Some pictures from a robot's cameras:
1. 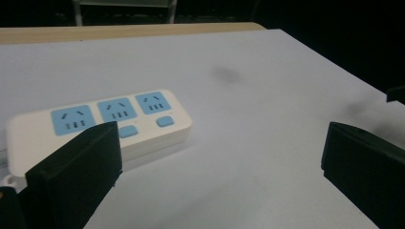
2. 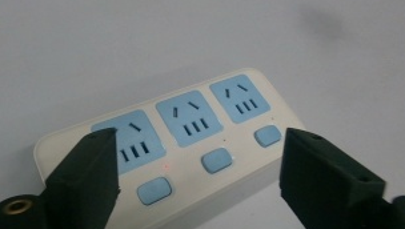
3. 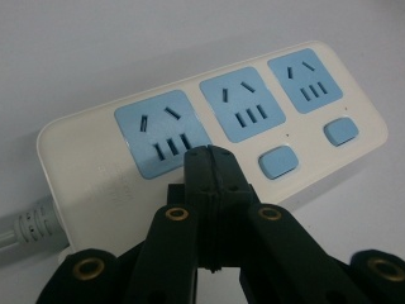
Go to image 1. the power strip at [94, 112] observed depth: 21.6 cm
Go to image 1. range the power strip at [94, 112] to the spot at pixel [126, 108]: 3.2 cm
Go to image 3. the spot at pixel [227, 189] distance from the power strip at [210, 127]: 5.1 cm
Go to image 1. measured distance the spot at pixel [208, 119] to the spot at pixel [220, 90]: 7.8 cm
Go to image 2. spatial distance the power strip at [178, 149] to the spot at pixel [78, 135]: 5.9 cm
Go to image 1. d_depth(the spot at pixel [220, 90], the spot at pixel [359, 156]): 28.6 cm
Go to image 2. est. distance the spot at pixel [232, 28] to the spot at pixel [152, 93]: 11.6 cm
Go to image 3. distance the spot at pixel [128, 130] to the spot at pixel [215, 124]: 3.9 cm
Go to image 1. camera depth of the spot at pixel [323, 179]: 27.3 cm
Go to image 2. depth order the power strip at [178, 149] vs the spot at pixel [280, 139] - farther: the spot at pixel [280, 139]
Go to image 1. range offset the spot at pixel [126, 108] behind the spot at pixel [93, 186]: 16.4 cm
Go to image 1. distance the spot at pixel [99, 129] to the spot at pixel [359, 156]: 9.3 cm
